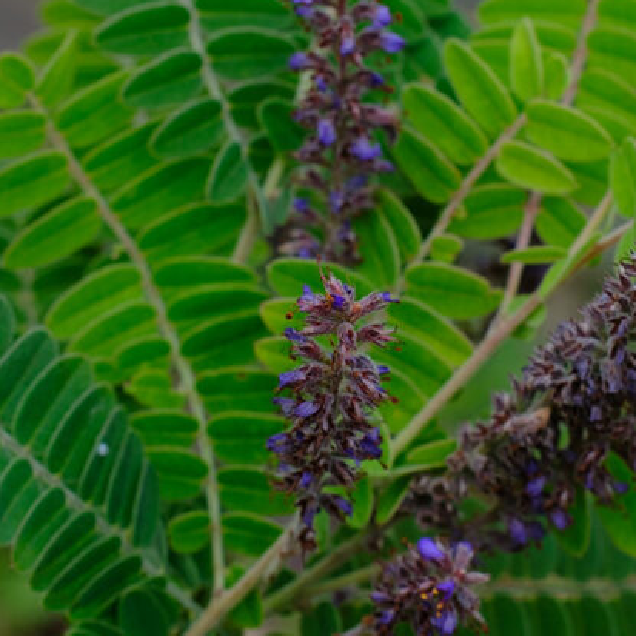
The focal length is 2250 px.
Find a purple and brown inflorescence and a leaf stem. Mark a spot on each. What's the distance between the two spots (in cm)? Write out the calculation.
Purple and brown inflorescence: at (632, 319), depth ≈ 23.4 cm
Leaf stem: at (162, 324), depth ≈ 26.9 cm
Difference in the image plane ≈ 5.3 cm
Depth difference = 26.9 - 23.4 = 3.5 cm
Distance = √(difference in the image plane² + depth difference²) = √(5.3² + 3.5²) = 6.4 cm
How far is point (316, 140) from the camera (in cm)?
26.0
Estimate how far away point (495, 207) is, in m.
0.272
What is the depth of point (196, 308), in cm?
26.4
